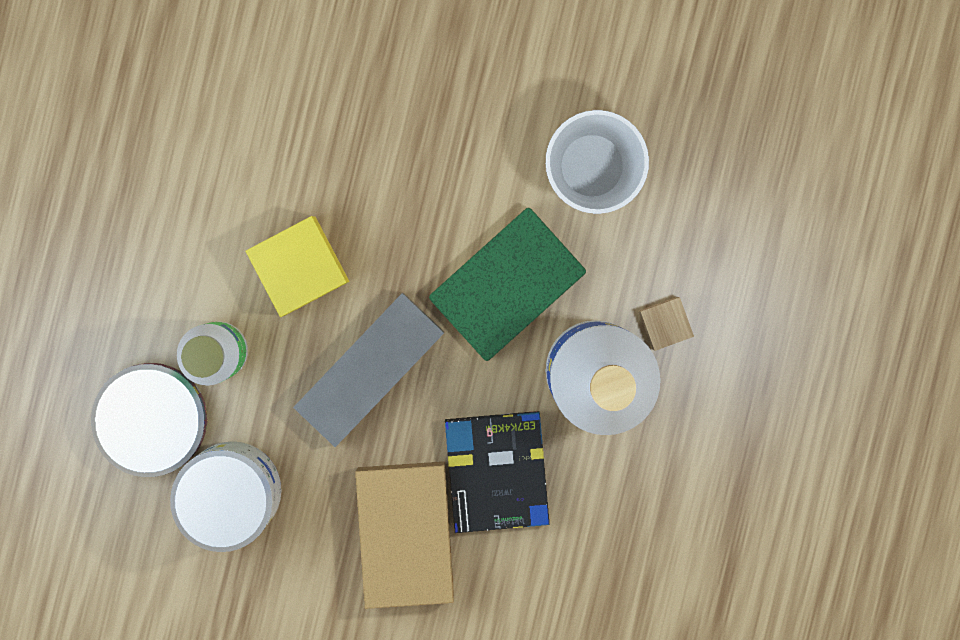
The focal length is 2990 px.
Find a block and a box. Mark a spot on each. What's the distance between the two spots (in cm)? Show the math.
Block: at (666, 323), depth ≈ 224.4 cm
Box: at (497, 472), depth ≈ 224.9 cm
Offset across the image ≈ 16.9 cm
Depth offset = 224.9 - 224.4 = 0.5 cm
Straight-line distance = √(offset across the image² + depth offset²) = √(16.9² + 0.5²) = 16.9 cm
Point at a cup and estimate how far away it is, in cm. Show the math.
Position in the image: (597, 161)
Edge pixels: (574, 116), (620, 207)
Span in the image = √((620 - 574)² + (207 - 116)²) = 102 px
Physical span ≈ 7.4 cm
Distance from the camera = focal length × physical span / span in the image = 2990 × 7.4 / 102 = 216.9 cm
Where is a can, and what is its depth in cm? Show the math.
Position in the image: (149, 419)
Edge pixels: (91, 420), (206, 420)
Span in the image = 206 - 91 = 115 px
Physical span ≈ 8.6 cm
Distance from the camera = focal length × physical span / span in the image = 2990 × 8.6 / 115 = 223.6 cm
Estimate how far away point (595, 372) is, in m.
1.992
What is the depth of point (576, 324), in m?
2.272
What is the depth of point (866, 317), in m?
2.276
